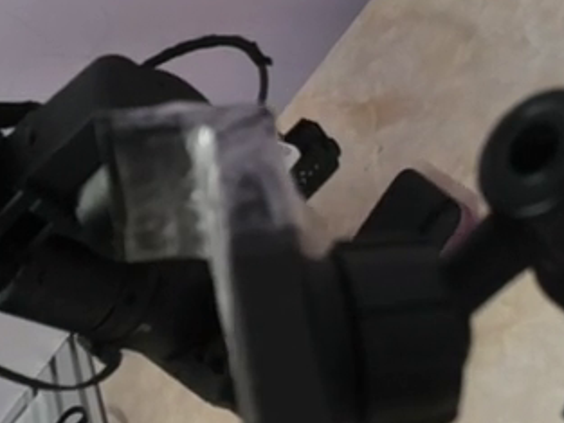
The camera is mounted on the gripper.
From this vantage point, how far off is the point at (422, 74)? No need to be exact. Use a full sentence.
The image puts the point at (422, 74) at a depth of 57 centimeters.
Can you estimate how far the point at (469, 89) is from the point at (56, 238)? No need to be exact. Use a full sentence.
The direct distance between the point at (56, 238) and the point at (469, 89) works out to 27 centimeters.
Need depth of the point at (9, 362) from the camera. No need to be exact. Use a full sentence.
The point at (9, 362) sits 78 centimeters from the camera.
